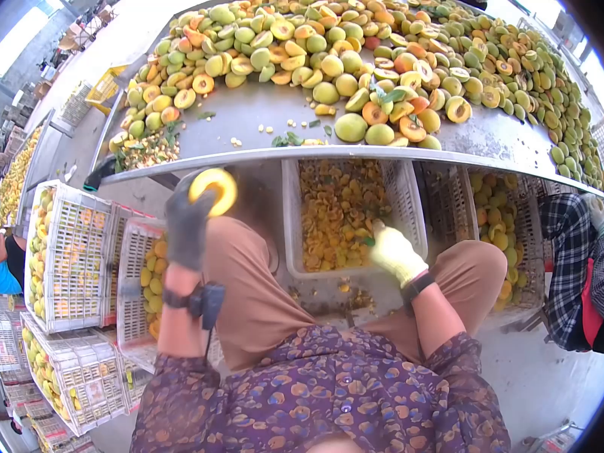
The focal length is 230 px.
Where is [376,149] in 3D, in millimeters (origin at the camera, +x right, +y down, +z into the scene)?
(146, -148, 418)

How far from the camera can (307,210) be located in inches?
31.99

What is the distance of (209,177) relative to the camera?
31.2 cm

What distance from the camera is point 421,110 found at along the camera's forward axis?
440 mm

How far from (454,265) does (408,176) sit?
0.285 metres

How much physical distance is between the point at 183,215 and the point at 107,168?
1.652 feet

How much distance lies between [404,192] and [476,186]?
0.352m

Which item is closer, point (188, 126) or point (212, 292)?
point (212, 292)

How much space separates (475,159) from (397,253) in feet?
0.946

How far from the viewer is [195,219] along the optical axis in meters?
0.282

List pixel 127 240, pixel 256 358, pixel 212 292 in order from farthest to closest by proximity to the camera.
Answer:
pixel 127 240 → pixel 256 358 → pixel 212 292

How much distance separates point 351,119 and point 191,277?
0.425 m

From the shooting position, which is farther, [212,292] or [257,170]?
[257,170]

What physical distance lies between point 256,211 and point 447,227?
684 millimetres

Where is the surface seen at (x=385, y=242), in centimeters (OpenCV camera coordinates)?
(16.0, 2.9, 42.6)

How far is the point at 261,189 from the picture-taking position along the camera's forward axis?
0.865 metres

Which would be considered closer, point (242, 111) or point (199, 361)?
point (199, 361)

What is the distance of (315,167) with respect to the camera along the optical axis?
0.911m

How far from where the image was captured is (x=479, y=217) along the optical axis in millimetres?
617

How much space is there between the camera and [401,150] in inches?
16.33

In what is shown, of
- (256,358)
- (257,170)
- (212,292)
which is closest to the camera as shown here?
(212,292)

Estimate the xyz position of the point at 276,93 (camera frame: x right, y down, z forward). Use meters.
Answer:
(-0.064, -0.361, 0.556)

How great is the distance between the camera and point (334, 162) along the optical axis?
35.45 inches
